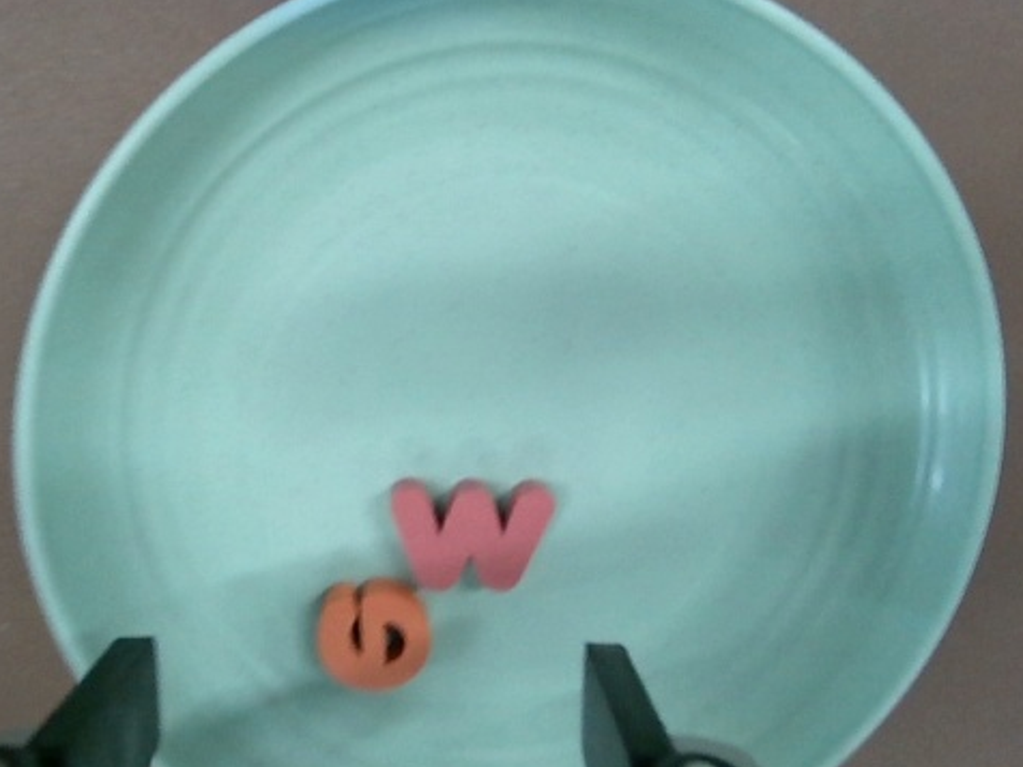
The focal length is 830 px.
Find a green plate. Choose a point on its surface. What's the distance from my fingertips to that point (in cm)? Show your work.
Where the fingertips would meet: at (376, 671), depth ≈ 16.4 cm
Green plate: at (663, 172), depth ≈ 17.5 cm
Forward = object depth - fingertip depth = 17.5 - 16.4 = 1.1 cm
Right of the fingertips ≈ 6.0 cm
Down from the fingertips ≈ -10.1 cm
Straight-line distance = √(forward² + right² + down²) = √(1.1² + 6.0² + (-10.1)²) = 11.8 cm
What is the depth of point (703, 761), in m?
0.11
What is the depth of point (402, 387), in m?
0.18
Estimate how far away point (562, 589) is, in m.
0.19
